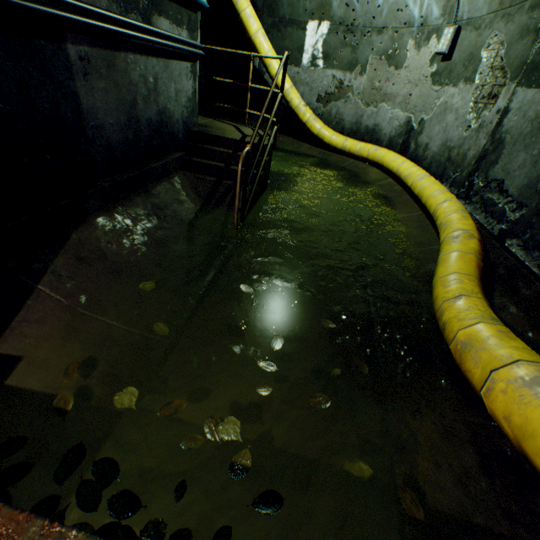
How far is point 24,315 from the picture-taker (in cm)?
189

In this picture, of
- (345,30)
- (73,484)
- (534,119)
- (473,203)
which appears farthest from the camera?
(345,30)

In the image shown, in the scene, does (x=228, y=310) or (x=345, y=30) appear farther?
(x=345, y=30)

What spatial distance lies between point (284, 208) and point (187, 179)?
5.75 ft

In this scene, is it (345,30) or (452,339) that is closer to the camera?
(452,339)

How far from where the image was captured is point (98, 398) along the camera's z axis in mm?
1672

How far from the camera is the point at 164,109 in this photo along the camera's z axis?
373 centimetres

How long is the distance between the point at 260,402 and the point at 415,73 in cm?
748

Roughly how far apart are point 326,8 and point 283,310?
26.7 feet

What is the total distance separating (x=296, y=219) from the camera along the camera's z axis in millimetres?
4637

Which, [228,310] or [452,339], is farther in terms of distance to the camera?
[228,310]

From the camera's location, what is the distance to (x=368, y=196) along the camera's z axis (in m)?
5.83

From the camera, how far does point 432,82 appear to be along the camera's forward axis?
5.64 m

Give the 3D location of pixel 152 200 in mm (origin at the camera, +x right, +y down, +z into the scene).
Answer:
(-1500, -887, 3441)

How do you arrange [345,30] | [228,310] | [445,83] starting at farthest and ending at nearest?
1. [345,30]
2. [445,83]
3. [228,310]

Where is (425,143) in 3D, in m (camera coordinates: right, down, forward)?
(3.33, -2.72, 5.78)

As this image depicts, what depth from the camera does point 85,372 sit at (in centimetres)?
178

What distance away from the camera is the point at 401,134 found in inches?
257

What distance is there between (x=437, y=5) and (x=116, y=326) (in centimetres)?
778

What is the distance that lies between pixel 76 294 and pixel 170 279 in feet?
2.49

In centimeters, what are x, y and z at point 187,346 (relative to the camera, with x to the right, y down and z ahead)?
(-68, 63, 224)

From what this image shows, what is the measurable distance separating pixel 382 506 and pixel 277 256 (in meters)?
2.62

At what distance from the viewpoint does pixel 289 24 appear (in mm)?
7281
